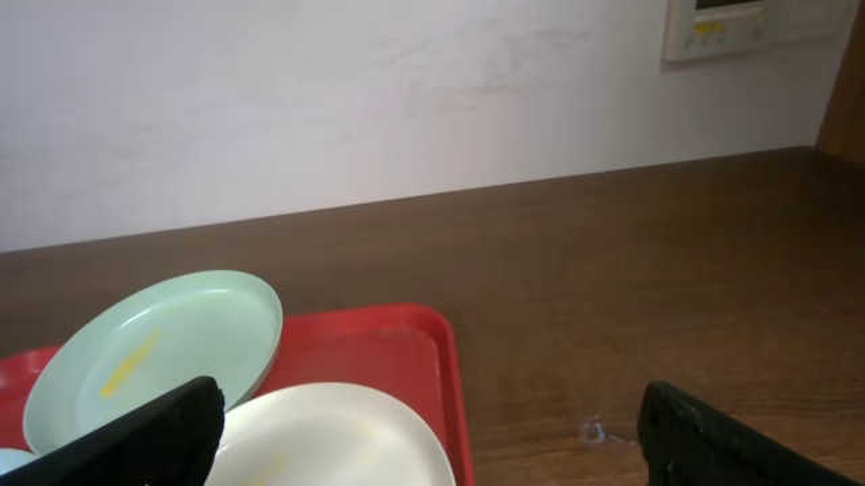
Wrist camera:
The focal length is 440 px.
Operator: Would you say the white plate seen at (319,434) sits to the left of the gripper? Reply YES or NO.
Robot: YES.
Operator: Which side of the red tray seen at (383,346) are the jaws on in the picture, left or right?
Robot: Right.
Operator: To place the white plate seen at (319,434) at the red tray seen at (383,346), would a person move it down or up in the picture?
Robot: Up.
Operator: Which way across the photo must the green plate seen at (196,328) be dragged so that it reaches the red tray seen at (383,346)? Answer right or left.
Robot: Right.
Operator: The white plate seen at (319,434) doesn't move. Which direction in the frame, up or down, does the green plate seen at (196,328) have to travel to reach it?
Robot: Down.
